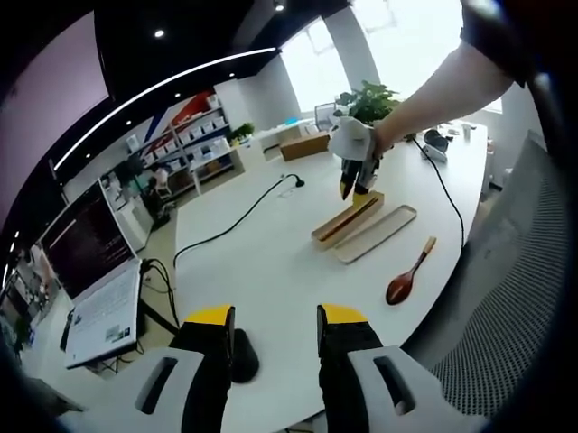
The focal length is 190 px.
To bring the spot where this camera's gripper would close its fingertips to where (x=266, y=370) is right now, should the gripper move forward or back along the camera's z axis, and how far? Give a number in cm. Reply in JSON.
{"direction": "forward", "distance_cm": 9.8}

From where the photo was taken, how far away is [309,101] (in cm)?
354.3

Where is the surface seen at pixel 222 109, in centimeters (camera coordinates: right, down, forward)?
(-168.4, -298.5, 439.2)

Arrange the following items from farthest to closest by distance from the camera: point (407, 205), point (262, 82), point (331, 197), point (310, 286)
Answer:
point (262, 82) > point (331, 197) > point (407, 205) > point (310, 286)

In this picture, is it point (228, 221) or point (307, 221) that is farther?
point (228, 221)

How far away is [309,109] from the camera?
368.8 centimetres

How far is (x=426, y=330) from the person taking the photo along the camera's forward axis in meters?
0.184

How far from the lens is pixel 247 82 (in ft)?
14.204

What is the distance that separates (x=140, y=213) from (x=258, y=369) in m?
4.286

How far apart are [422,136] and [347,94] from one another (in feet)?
1.696

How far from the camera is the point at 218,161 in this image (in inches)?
174.35

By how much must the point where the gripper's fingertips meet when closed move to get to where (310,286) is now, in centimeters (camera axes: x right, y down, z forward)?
(5.1, 7.5, 21.6)

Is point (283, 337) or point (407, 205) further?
point (407, 205)

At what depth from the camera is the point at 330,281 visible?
33.3 centimetres

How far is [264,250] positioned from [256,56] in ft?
16.468

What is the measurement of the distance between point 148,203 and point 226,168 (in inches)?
83.54

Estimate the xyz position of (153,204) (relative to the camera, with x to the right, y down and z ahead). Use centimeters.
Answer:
(-309.1, -35.0, 371.9)

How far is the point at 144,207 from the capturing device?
3.470 meters

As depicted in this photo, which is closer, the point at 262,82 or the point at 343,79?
the point at 343,79

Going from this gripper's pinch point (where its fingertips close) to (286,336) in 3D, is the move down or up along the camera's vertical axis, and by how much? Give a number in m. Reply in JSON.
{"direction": "down", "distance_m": 0.139}

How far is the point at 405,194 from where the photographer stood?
1.532 ft

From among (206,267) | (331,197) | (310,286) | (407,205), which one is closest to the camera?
(310,286)

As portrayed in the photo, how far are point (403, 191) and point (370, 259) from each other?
0.281 meters

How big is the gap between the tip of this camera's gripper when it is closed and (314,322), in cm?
19.6

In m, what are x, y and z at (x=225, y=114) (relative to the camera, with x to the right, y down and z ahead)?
(-1.603, -2.848, 4.441)

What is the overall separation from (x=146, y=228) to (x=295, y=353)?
4177 mm

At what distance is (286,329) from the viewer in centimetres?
27.7
